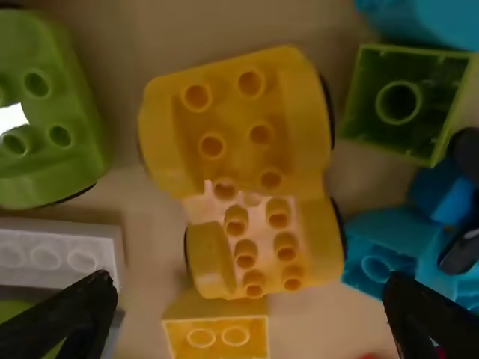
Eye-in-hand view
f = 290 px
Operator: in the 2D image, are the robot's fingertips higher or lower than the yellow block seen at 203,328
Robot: In the 2D image, the robot's fingertips appear higher than the yellow block seen at 203,328.
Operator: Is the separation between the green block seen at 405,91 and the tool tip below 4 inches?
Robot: Yes
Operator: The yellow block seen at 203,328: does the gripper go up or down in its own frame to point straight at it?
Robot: Move the gripper down.
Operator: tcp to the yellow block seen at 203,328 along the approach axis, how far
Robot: Roughly 2.2 centimeters.
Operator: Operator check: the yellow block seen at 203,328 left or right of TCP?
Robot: It's left for the yellow block seen at 203,328.
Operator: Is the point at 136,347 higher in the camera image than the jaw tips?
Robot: No.
